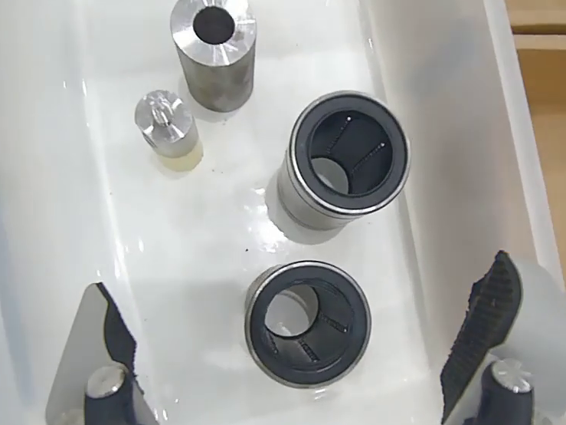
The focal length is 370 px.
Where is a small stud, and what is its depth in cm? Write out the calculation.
Location: (166, 123)
Opposite edges: (144, 138), (189, 111)
Span in the image = √((189 - 144)² + (138 - 111)²) = 52 px
Real span ≈ 2.4 cm
Distance = focal length · real span / span in the image = 370 · 2.4 / 52 = 17.1 cm
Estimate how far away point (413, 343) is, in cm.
22.9
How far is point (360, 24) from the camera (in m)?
0.224
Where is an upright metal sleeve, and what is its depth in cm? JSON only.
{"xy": [305, 331], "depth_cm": 20.9}
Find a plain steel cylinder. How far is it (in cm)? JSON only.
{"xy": [213, 47], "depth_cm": 16.4}
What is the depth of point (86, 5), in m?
0.202
